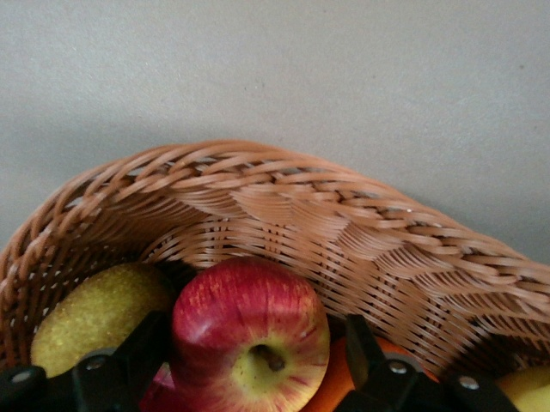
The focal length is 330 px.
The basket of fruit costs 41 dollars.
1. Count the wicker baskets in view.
One basket.
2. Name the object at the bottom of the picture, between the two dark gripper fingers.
It is a red apple with some yellow streaks.
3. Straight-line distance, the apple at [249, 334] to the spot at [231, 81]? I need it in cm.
12.8 cm
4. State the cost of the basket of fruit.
41 dollars.
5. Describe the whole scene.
A woven wicker basket holding several pieces of fruit sits against a plain grey surface. A red and yellow fruit is in front, with a greenish one to its left and parts of others nearby. Two dark gripper fingers reach in from the bottom edge.
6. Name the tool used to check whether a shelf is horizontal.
A spirit level.
